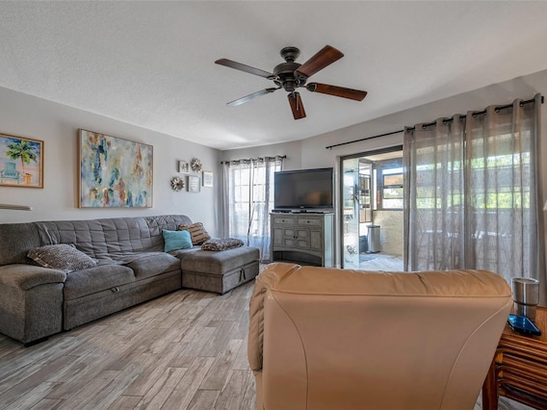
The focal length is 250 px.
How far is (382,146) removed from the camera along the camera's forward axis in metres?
3.62

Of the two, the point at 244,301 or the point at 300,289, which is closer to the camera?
the point at 300,289

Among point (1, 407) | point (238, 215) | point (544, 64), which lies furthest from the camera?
point (238, 215)

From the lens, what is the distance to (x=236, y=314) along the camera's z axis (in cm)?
268

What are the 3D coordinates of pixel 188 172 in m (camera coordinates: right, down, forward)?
(-1.68, -0.63, 4.87)

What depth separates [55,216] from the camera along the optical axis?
304 centimetres

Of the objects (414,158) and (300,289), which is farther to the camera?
(414,158)

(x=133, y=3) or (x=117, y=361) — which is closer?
(x=133, y=3)

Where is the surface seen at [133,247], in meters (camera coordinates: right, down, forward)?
(-2.01, 0.62, 3.52)

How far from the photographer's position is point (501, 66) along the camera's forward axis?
2253mm

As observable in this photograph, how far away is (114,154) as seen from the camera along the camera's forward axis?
11.8 ft

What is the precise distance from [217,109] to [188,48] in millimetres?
1254

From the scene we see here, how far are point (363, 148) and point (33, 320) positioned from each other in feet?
13.9

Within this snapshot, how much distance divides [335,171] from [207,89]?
249 centimetres

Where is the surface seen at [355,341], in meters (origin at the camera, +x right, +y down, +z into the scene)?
(0.25, 0.41, 0.74)

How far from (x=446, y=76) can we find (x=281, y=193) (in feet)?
9.54

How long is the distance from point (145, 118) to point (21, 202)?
1.79 m

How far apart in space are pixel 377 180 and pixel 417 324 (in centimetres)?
379

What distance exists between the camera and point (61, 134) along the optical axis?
3.07m

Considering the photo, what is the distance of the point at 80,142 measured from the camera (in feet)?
10.6

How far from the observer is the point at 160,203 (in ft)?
14.2

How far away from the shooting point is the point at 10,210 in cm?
265

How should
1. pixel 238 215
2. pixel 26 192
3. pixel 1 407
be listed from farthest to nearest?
pixel 238 215 > pixel 26 192 > pixel 1 407
